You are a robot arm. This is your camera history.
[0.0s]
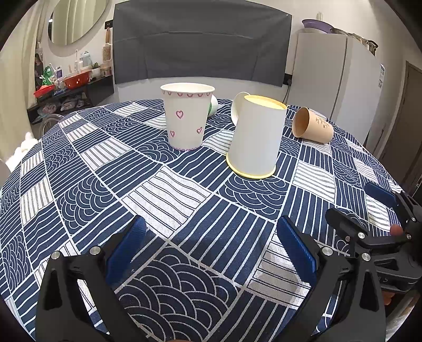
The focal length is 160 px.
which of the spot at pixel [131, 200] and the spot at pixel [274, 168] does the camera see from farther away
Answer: The spot at pixel [274, 168].
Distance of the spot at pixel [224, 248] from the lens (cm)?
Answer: About 12.6 centimetres.
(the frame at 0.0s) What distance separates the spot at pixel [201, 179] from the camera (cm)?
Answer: About 19.1 centimetres.
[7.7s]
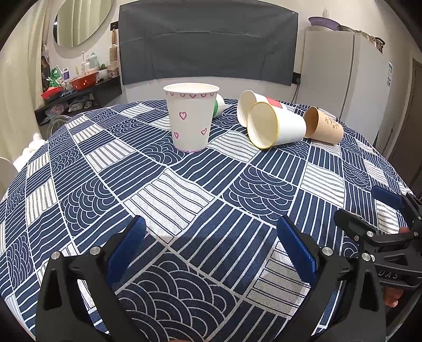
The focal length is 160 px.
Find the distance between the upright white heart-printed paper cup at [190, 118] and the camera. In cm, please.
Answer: About 19.3 centimetres.
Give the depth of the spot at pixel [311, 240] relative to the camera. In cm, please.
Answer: About 7.2 centimetres.
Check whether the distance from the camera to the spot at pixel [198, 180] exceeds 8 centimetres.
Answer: Yes.
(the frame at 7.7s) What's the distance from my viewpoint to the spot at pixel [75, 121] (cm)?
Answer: About 36.6 centimetres.
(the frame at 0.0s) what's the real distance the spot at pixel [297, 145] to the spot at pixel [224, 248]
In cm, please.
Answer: About 25.1 centimetres.
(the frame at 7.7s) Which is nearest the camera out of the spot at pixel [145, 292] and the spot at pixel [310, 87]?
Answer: The spot at pixel [145, 292].
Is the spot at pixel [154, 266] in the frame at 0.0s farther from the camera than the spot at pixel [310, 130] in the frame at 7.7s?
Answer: No.
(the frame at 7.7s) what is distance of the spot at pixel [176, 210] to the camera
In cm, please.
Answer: About 15.3 centimetres.
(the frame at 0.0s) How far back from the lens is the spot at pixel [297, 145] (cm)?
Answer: About 28.3 centimetres.
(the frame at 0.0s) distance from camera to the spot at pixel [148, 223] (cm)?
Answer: About 13.9 centimetres.
